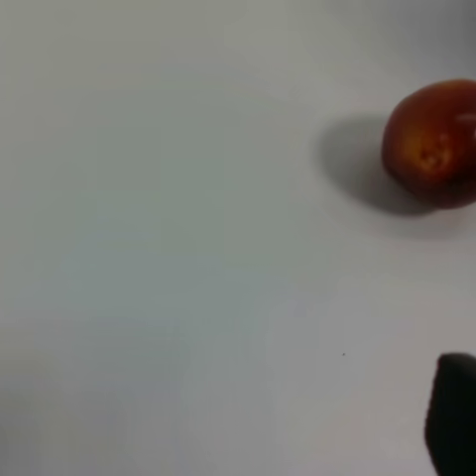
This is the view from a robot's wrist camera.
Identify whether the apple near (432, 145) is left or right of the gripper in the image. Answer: right
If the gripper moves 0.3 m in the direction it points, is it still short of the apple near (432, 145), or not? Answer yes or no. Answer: no
